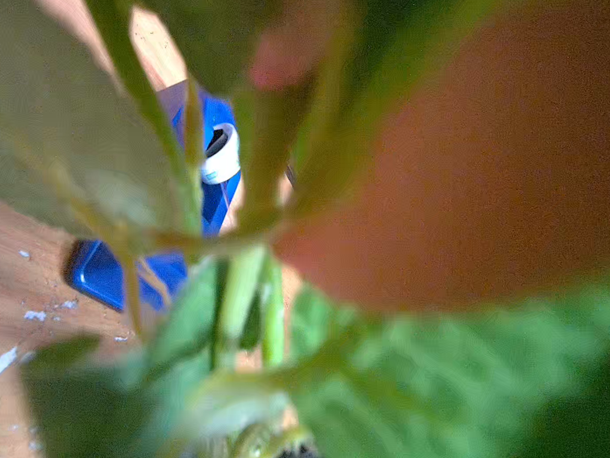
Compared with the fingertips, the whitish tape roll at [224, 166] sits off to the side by 0.025 meters to the left.
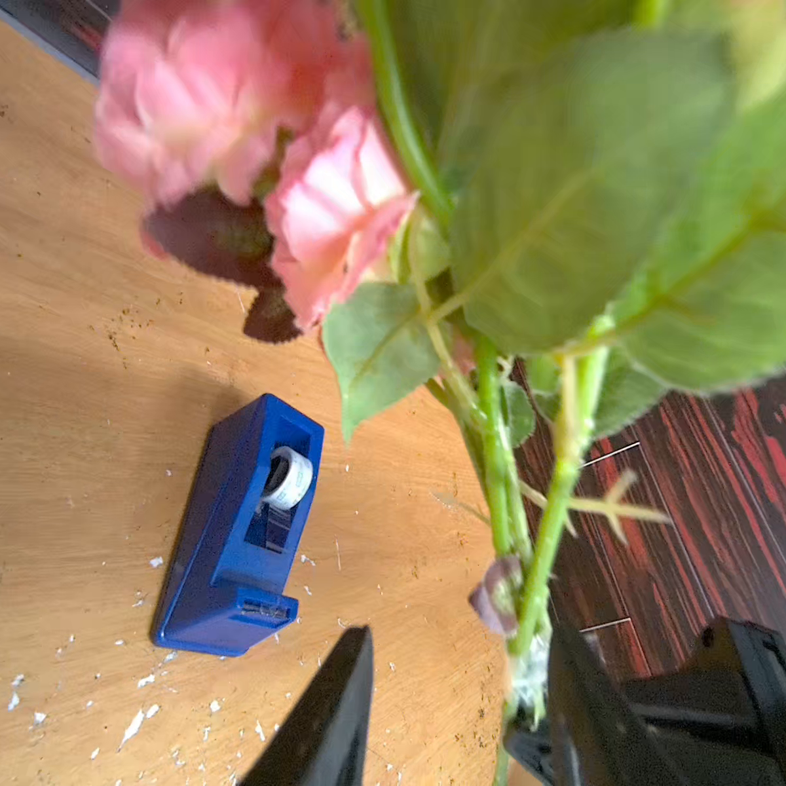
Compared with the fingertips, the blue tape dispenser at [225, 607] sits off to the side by 0.125 meters to the left.
